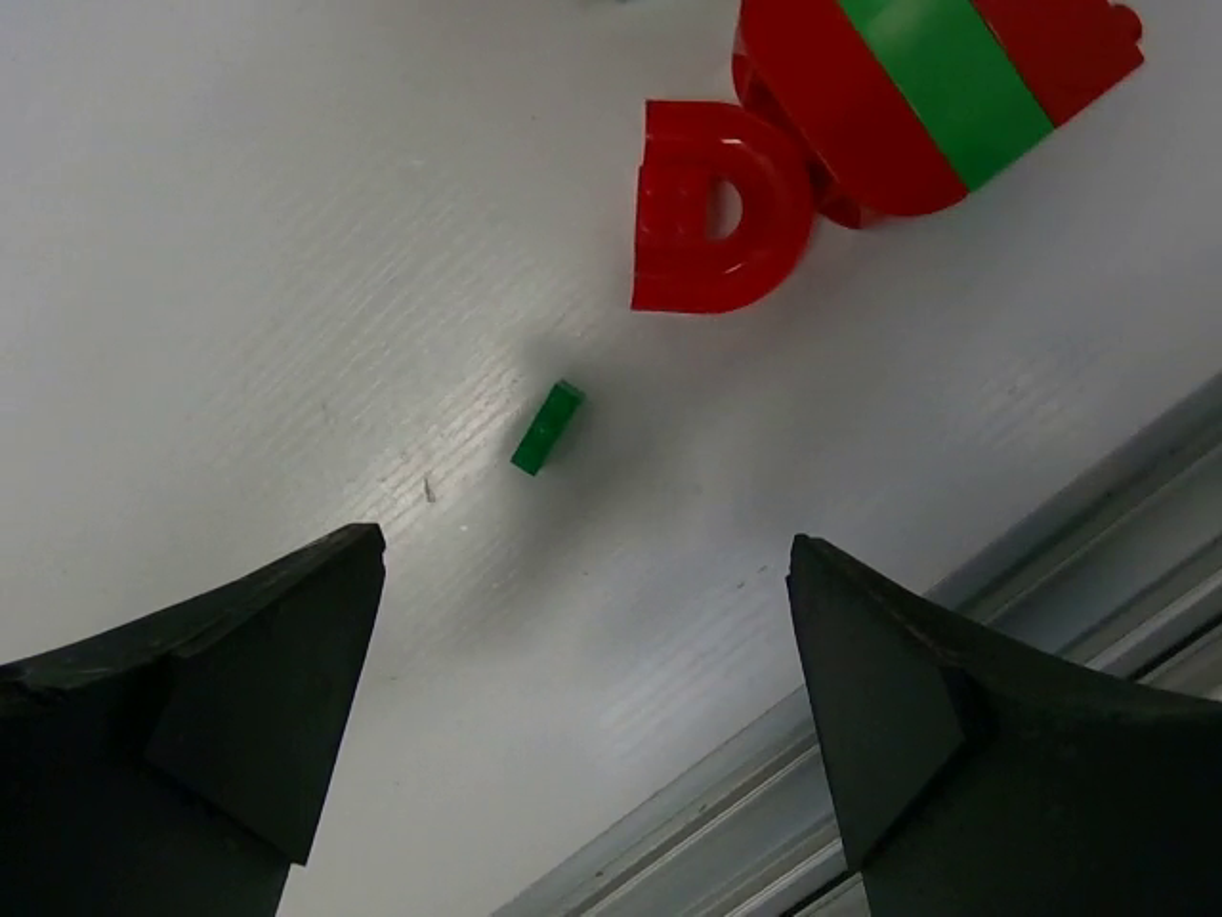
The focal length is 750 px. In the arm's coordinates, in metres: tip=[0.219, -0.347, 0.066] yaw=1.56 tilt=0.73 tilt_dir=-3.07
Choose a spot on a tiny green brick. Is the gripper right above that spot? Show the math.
Tiny green brick: pixel (548, 425)
Spot straight below the gripper: (604, 498)
Gap right in the picture ≈ -0.013 m
Gap up in the picture ≈ 0.020 m
Picture right, in the arm's axes = (cos(yaw), sin(yaw)) = (cos(1.56), sin(1.56)) = (0.011, 1.000)
Picture up, in the arm's axes = (-sin(yaw), cos(yaw)) = (-1.000, 0.011)
Move = gap right * picture right + gap up * picture up = -0.013 * (0.011, 1.000) + 0.020 * (-1.000, 0.011) = (-0.020, -0.013) m
New position = tip + move = (0.219, -0.347) + (-0.020, -0.013) = (0.199, -0.360) m
Distance to move = sqrt((-0.020)^2 + (-0.013)^2) = 0.024 m
Lined up (within 0.02 m)? 0.024 >= 0.02, so no
